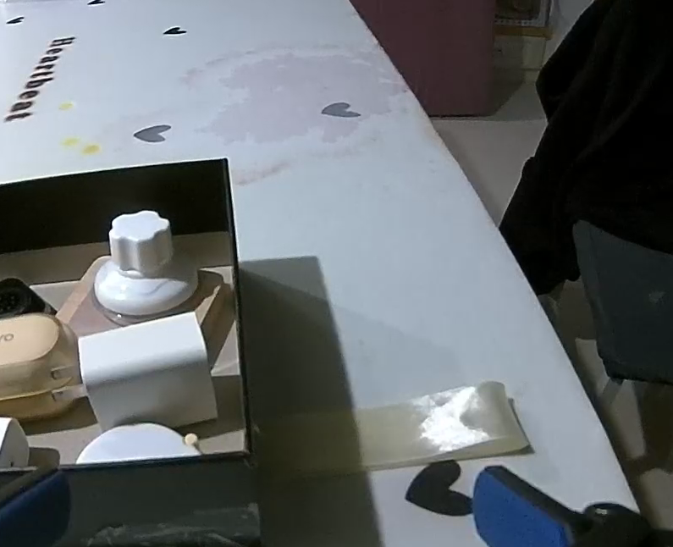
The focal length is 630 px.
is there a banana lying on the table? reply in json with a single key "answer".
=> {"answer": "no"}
camera to the point at (217, 112) distance pls
No need to be exact. Tell me briefly.
=> 49 centimetres or so.
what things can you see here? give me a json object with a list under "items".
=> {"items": ["table with heart shapes on it", "open box", "knobbed suction cup", "white block-shaped item", "yellowish rounded case", "strip of clear tape", "chair", "dark cloth", "gripper fingers"]}
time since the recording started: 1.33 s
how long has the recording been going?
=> it's been going for 1.33 s.
How far would I have to move to get from the white charger cube seen at (150, 368) to the white knobbed suction holder seen at (141, 267) in a straight line? No need to be exact. Tell me briefly.
=> Looks like 6 centimetres.
Depth of the white charger cube seen at (150, 368) from the viewer? No need to be exact. Tell me briefly.
=> Roughly 23 centimetres from the viewpoint.
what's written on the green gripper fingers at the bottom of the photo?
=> the gripper fingers are blue and black, not green, and i can't see any writing on them.
